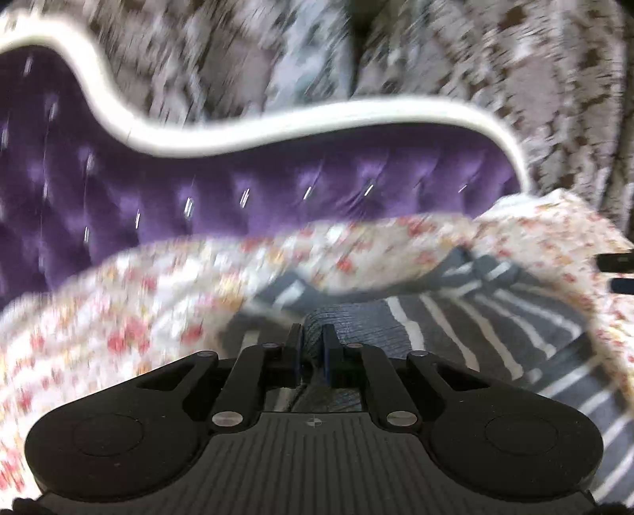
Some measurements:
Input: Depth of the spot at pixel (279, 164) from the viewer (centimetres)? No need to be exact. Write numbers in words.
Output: forty-one centimetres
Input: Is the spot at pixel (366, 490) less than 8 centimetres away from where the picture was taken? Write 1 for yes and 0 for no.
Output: 1
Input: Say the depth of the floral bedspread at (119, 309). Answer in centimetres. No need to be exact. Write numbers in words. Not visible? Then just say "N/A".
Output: twenty-seven centimetres
